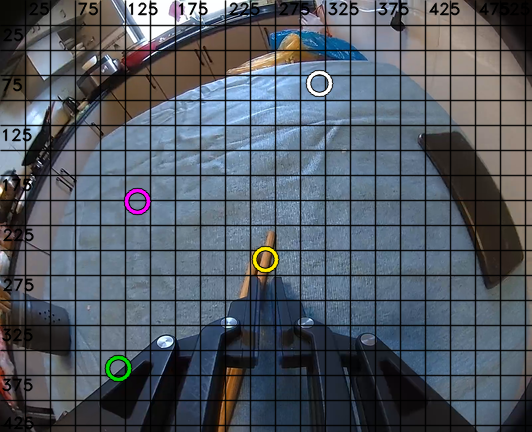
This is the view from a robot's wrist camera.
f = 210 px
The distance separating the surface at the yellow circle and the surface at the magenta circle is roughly seventeen centimetres.
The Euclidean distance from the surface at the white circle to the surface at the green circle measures forty-three centimetres.
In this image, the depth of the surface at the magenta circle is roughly twenty-one centimetres.
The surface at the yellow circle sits fourteen centimetres from the camera.
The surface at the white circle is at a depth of twenty-three centimetres.
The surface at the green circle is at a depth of thirteen centimetres.
